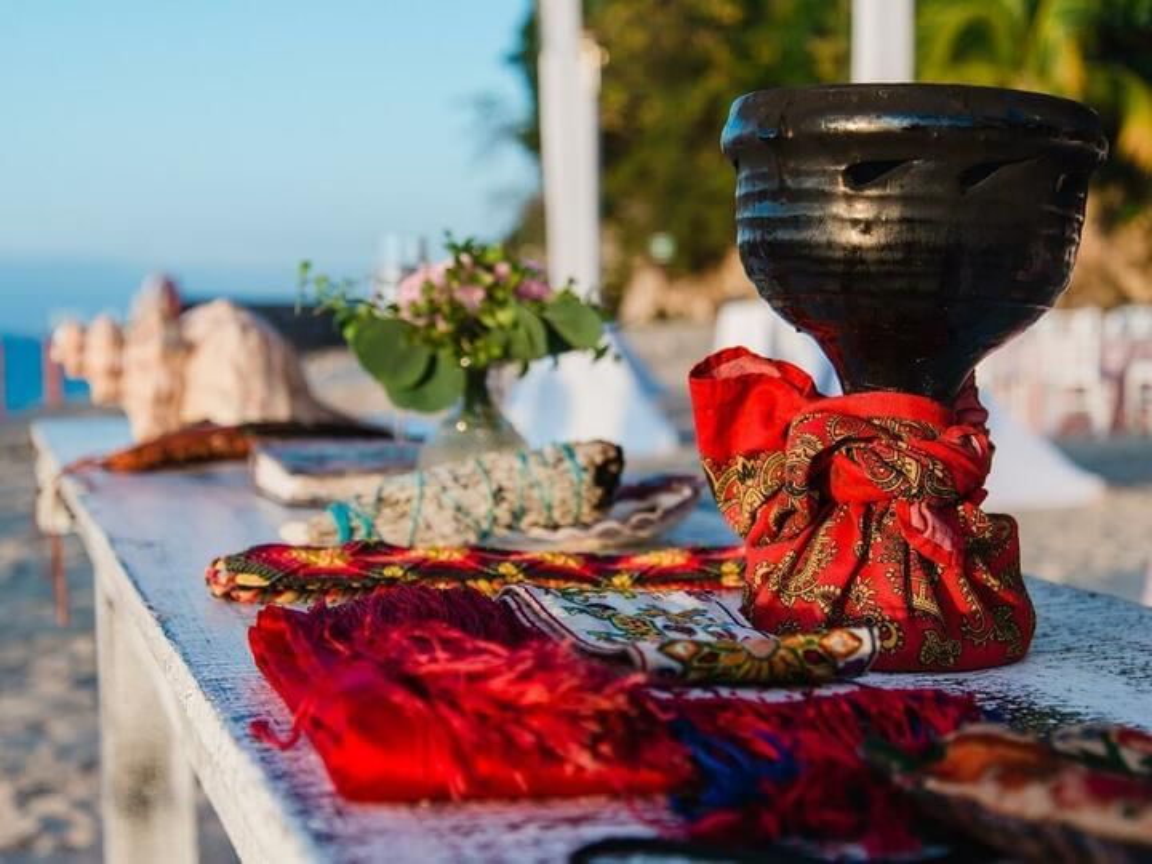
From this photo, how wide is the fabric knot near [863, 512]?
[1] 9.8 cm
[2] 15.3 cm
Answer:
[2]
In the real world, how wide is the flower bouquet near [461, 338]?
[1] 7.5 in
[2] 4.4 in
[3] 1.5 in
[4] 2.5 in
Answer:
[1]
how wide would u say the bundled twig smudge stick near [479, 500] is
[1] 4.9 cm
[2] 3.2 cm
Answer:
[1]
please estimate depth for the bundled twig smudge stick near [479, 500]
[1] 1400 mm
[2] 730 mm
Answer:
[1]
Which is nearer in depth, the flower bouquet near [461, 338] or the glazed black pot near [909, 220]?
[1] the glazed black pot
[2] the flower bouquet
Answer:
[1]
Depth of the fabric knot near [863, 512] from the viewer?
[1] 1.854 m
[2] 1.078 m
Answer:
[2]
